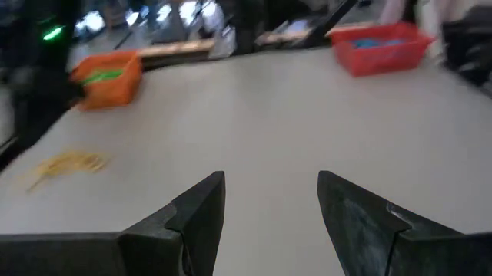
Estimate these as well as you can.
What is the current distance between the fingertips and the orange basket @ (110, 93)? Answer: 17.0 inches
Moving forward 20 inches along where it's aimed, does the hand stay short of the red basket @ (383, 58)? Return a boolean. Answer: false
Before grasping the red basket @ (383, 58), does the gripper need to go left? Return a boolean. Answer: false
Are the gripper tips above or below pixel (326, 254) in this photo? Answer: above
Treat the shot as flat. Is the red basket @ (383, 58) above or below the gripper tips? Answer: above
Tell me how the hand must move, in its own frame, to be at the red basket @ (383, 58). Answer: right by 9.0 inches, then up by 1.7 inches, then forward by 14.5 inches
